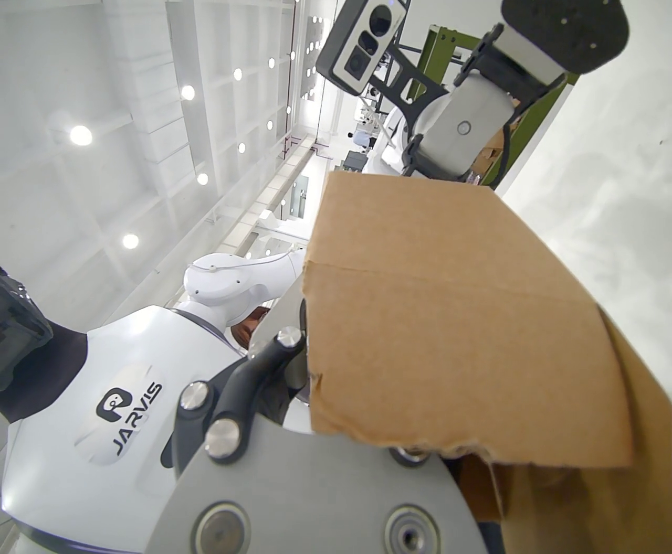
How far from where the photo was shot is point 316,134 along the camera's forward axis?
7.03 m

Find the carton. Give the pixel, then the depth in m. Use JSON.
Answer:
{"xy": [451, 336], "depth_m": 0.056}

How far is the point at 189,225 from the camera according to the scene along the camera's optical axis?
5.18 meters

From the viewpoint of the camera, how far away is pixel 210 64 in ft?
14.23

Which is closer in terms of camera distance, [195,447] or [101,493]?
[195,447]

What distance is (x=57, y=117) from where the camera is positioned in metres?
2.98

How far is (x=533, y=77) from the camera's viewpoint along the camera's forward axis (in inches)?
4.92

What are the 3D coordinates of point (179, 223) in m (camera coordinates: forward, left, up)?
(4.981, 2.895, 0.795)

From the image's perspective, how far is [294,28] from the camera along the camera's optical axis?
19.149 feet

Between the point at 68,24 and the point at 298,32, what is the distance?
4.88m

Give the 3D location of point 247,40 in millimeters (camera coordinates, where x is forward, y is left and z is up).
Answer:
(4889, 1557, 4546)

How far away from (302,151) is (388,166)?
729.3cm

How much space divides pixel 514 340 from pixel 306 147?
7.68 metres

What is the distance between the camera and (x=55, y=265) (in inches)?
131.10

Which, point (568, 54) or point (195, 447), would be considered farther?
point (568, 54)

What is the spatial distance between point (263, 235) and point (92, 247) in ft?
11.07

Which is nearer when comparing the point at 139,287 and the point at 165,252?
the point at 139,287

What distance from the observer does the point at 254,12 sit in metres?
4.78
